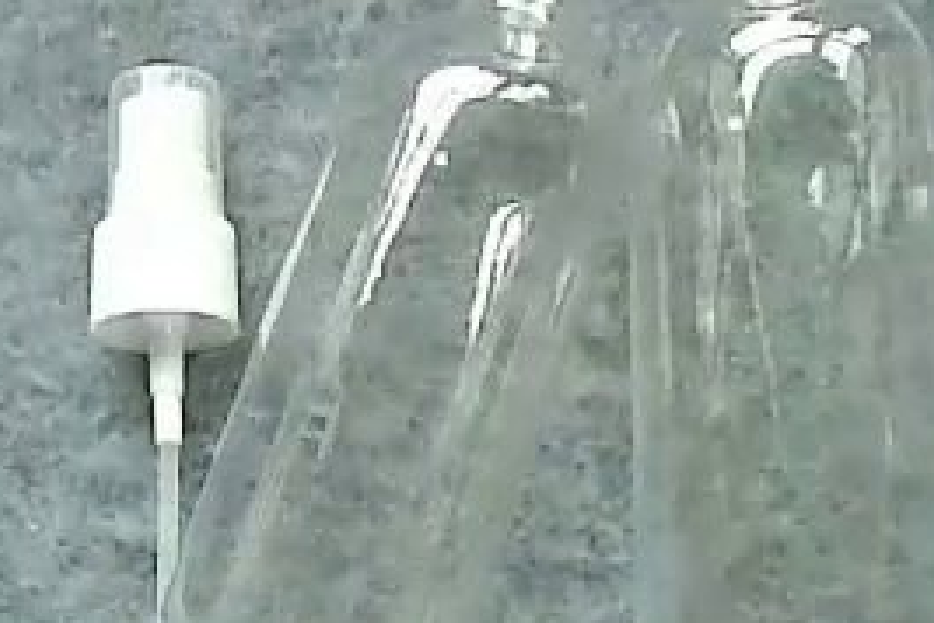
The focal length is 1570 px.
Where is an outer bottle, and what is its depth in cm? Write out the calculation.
Pixel: (390, 407)
Edge pixels: (290, 259), (560, 343)
Span in the image = √((560 − 290)² + (343 − 259)²) = 283 px
Actual span ≈ 4.4 cm
Depth = focal length × actual span ÷ span in the image = 1570 × 4.4 ÷ 283 = 24.4 cm
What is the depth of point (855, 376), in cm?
22.2
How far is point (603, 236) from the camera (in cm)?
23.5
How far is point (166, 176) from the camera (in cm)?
23.4
